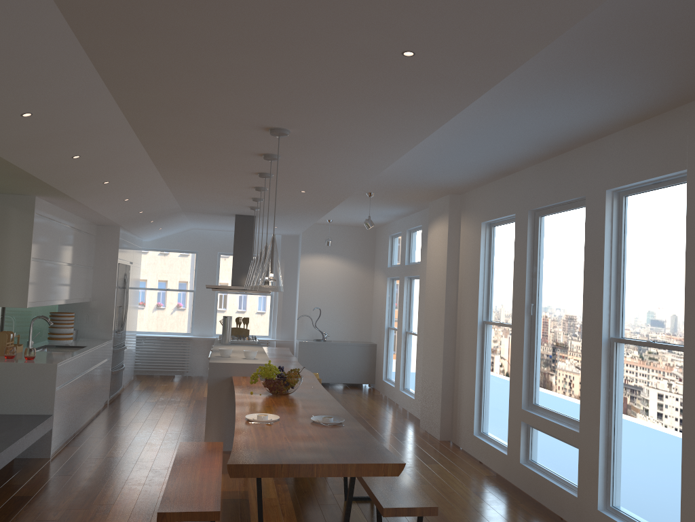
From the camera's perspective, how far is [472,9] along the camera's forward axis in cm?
204

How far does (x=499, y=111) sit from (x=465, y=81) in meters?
1.05

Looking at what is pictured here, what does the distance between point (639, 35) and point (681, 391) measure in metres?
2.00

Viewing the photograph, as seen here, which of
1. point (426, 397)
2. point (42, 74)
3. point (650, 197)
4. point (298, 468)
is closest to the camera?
point (42, 74)

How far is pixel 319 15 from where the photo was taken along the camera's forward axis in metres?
2.14

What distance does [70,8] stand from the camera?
218 centimetres

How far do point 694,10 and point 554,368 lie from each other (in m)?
3.02

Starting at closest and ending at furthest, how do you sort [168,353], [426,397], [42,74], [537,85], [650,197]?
1. [42,74]
2. [537,85]
3. [650,197]
4. [426,397]
5. [168,353]

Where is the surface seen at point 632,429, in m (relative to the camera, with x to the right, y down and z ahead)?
(1.80, 1.06, 3.79)

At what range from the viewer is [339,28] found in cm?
224

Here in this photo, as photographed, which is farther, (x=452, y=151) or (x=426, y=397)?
(x=426, y=397)

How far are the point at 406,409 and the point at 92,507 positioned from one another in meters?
4.83

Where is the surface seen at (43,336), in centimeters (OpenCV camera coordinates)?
(-359, 89, 711)

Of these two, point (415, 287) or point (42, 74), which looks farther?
point (415, 287)

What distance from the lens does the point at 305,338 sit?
10243mm

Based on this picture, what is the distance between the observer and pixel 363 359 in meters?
9.99

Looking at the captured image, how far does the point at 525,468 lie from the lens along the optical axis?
4.93m

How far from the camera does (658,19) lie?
7.94ft

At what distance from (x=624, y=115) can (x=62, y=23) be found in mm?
3092

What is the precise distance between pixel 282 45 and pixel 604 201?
266 cm

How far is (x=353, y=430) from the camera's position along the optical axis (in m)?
3.72

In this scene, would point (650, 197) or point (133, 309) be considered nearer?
point (650, 197)

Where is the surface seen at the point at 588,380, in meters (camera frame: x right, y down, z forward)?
(1.66, 0.83, 4.15)
